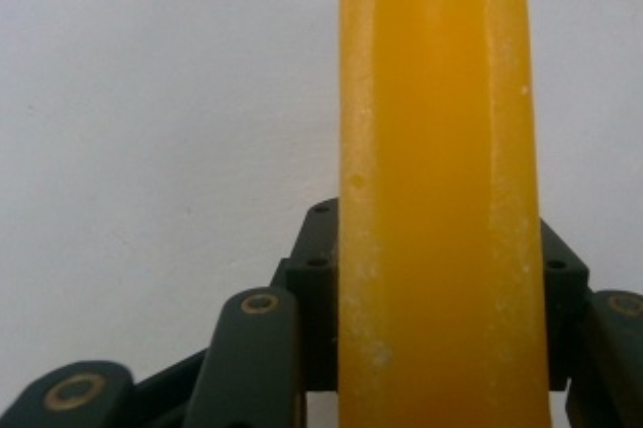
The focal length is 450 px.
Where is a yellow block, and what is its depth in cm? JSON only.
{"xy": [445, 424], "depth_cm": 6.9}
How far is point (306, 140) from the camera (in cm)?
13.3
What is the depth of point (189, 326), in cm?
12.5
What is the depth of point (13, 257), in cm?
12.5
